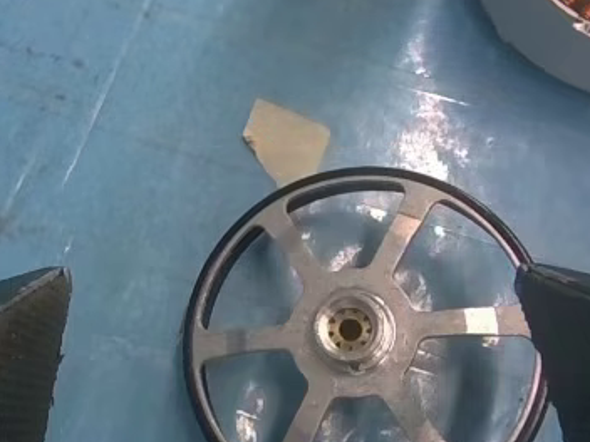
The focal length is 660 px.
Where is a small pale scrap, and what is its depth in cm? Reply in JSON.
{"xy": [285, 138], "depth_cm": 19.0}
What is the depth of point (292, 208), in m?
0.172
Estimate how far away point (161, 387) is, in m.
0.171
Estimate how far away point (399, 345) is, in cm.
14.6
